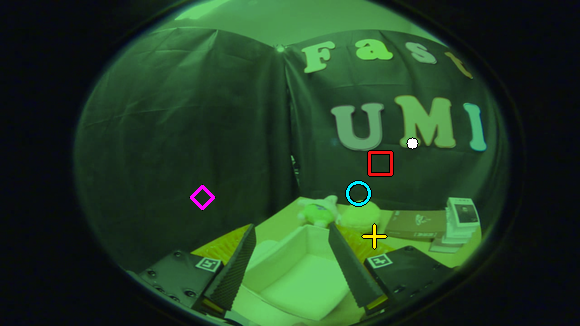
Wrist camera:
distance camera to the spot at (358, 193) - 85.1 cm
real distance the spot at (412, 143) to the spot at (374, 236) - 57.2 cm
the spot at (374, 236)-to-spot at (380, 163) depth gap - 29.4 cm
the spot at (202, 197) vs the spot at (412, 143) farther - the spot at (412, 143)
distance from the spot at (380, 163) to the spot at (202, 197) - 90.1 cm
